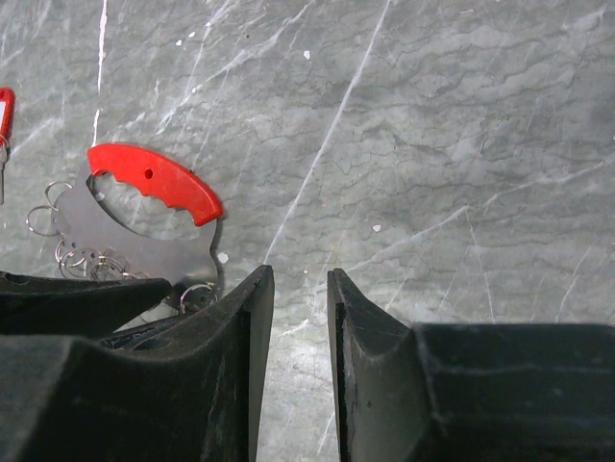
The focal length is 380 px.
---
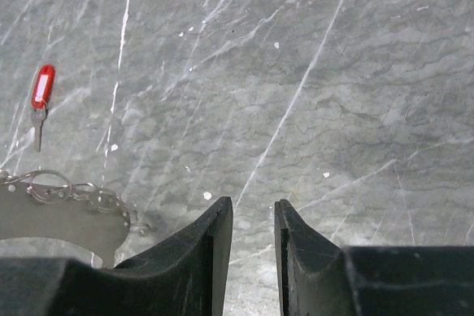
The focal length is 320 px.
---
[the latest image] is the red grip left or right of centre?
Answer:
left
